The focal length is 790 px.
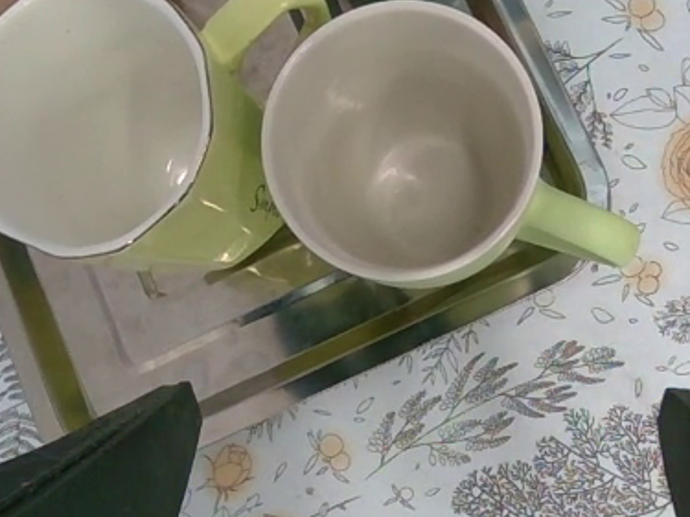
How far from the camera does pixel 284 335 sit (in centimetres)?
33.6

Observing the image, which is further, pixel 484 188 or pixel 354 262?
pixel 484 188

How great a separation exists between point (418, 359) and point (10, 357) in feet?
0.603

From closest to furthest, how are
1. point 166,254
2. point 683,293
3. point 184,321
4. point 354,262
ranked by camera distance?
point 354,262
point 166,254
point 683,293
point 184,321

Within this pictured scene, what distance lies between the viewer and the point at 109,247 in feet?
0.771

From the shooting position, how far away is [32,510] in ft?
0.307

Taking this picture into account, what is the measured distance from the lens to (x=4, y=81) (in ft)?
0.855

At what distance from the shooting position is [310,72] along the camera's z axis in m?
0.245

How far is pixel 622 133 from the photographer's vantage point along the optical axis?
0.312 meters

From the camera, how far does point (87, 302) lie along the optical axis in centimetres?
36.0

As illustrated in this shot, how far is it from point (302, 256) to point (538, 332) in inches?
4.05

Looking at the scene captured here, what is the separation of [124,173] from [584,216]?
7.29 inches

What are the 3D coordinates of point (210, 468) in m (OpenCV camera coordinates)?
(-0.056, 0.089, 0.338)

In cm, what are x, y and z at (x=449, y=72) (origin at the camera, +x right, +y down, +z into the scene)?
(3.6, -6.2, 26.6)

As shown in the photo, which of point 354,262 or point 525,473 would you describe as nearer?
point 354,262

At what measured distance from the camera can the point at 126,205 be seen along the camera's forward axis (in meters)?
0.320

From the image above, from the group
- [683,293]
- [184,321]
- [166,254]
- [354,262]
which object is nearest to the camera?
[354,262]

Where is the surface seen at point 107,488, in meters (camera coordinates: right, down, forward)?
(-0.033, 0.032, 0.113)

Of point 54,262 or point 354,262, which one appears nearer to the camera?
point 354,262

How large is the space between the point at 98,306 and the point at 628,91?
243mm

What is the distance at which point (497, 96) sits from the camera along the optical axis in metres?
0.254

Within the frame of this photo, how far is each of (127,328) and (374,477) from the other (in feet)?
0.411

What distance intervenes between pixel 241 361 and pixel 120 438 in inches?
8.74
